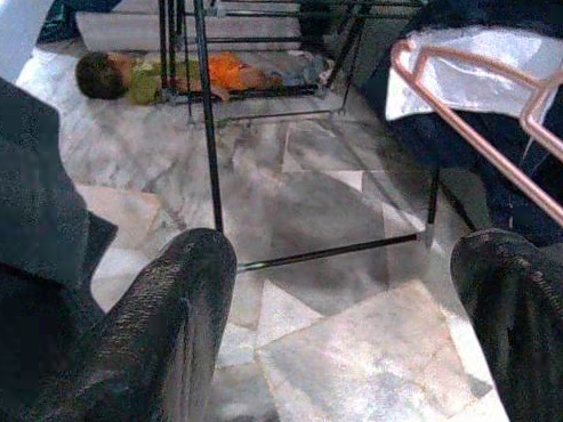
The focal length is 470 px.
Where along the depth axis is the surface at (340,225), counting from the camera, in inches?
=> 46.6
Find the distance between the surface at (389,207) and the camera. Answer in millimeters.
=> 1253
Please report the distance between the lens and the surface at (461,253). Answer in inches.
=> 3.9
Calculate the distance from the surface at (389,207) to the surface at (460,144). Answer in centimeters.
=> 68.1
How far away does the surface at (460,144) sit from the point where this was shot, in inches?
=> 22.8
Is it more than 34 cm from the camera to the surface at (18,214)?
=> No
